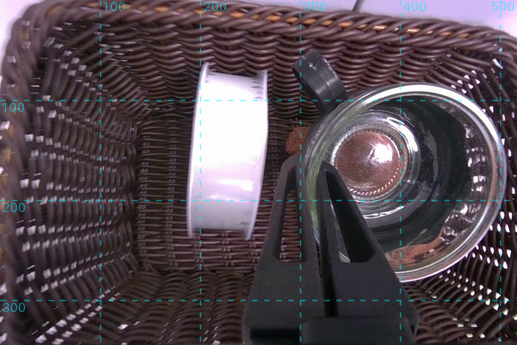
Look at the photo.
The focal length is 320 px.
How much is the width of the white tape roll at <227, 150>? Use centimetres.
3.9
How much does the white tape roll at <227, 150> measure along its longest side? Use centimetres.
8.8
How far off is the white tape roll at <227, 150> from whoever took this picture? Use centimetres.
16.2
